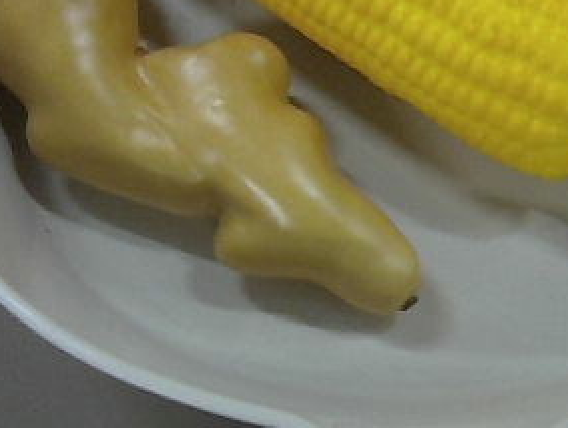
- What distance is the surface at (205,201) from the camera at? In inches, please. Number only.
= 8.2
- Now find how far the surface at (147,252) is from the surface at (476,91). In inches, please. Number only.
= 3.4
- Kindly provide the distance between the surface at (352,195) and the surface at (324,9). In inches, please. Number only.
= 1.7
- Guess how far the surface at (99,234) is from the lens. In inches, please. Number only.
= 9.1
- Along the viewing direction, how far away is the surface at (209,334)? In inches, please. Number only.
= 8.8
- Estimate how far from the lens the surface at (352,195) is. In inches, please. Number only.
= 8.1
